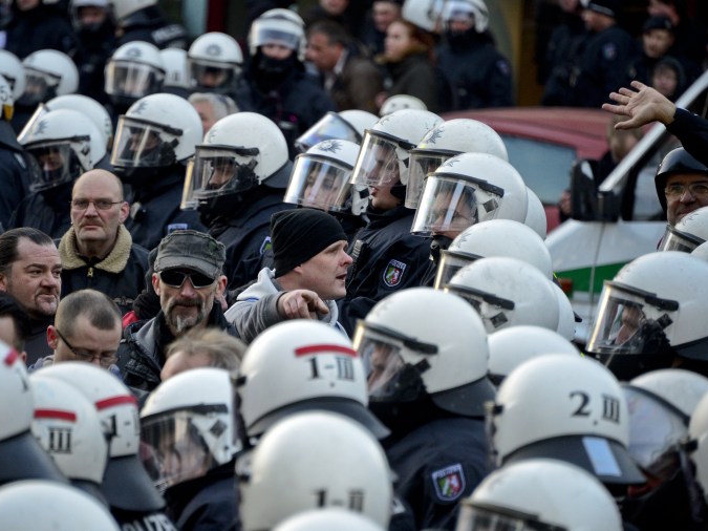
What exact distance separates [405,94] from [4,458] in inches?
710

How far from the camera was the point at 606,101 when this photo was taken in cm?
2836

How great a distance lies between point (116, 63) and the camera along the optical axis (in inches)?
1039

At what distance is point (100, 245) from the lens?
683 inches

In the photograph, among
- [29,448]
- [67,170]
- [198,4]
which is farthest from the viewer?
[198,4]

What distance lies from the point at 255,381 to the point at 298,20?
1709cm

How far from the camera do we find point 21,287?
1525cm

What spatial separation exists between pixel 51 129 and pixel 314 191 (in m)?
3.88

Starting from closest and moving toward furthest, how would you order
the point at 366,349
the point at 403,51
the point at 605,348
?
the point at 366,349
the point at 605,348
the point at 403,51

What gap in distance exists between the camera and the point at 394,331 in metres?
10.9

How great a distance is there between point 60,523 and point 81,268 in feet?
32.4

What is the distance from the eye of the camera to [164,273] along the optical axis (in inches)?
595

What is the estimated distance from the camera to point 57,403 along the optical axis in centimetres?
973

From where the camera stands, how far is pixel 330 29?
29547 mm

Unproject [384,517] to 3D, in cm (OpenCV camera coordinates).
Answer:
(8, 63, 843)

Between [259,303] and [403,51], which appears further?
[403,51]

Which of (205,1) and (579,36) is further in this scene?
(205,1)

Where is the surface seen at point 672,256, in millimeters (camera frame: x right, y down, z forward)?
(1279, -36, 13554)

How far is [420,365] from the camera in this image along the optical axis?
1098cm

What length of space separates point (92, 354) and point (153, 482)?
2562mm

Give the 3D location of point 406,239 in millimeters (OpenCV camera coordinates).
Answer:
(253, -124, 16328)

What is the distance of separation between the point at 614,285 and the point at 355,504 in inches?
213

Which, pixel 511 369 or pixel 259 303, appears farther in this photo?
pixel 259 303
